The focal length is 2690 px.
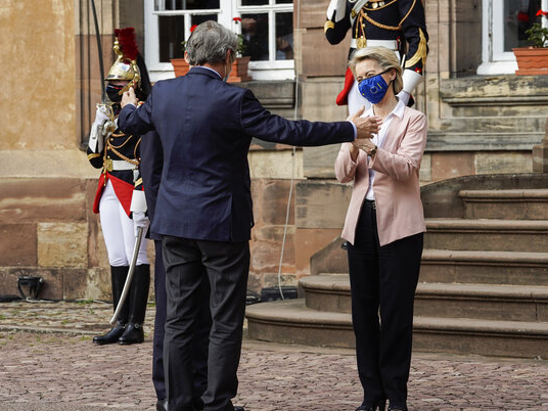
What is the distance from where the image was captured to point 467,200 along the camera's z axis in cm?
1924

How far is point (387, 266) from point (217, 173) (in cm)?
136

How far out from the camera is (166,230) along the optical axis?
11.6m

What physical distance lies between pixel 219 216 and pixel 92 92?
1331 centimetres

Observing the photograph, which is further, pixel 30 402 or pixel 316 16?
pixel 316 16

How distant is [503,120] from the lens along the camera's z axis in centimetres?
2216

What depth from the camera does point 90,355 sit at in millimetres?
17290

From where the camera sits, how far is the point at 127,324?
742 inches

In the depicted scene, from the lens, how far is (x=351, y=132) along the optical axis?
11697 mm

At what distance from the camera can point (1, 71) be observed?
2516 centimetres

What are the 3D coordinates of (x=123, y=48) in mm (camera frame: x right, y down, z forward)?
(-973, -1012, 17339)

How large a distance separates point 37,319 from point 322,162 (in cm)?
276

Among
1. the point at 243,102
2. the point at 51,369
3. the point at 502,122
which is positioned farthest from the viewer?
the point at 502,122

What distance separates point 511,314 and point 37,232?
30.2 feet

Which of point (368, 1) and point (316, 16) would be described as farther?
point (316, 16)

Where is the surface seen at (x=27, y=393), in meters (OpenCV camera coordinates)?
(-1.31, 0.99, 14.19)

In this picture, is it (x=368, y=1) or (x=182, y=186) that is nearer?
(x=182, y=186)

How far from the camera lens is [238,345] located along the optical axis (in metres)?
11.7

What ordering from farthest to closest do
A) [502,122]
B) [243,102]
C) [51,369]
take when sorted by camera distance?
[502,122]
[51,369]
[243,102]

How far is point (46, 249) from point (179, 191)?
1355cm

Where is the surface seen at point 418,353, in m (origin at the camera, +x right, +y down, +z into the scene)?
(0.90, 0.91, 16.65)

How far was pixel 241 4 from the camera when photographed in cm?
2509

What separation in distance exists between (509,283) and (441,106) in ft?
17.2
